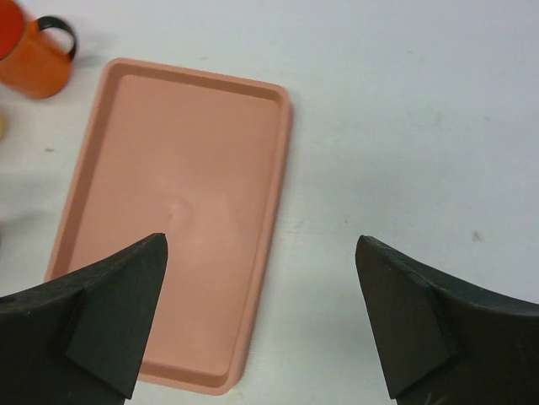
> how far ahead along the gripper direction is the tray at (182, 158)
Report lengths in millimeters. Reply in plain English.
The fingertips would come level with the tray at (182, 158) after a forward move of 208mm.
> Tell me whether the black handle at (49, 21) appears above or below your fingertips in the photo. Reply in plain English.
In the photo, the black handle at (49, 21) is above the fingertips.
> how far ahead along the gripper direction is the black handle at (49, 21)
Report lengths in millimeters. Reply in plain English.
The fingertips would come level with the black handle at (49, 21) after a forward move of 303mm.
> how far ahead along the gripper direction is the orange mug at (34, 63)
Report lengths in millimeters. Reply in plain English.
The fingertips would come level with the orange mug at (34, 63) after a forward move of 280mm.
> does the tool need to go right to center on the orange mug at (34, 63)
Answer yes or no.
No
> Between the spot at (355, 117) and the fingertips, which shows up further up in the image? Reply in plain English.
The spot at (355, 117) is further up in the image.
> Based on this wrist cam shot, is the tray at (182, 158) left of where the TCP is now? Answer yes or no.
Yes
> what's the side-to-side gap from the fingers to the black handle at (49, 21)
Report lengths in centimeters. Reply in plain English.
Centering the tool tip on the black handle at (49, 21) calls for a sideways translation of 23.9cm to the left.
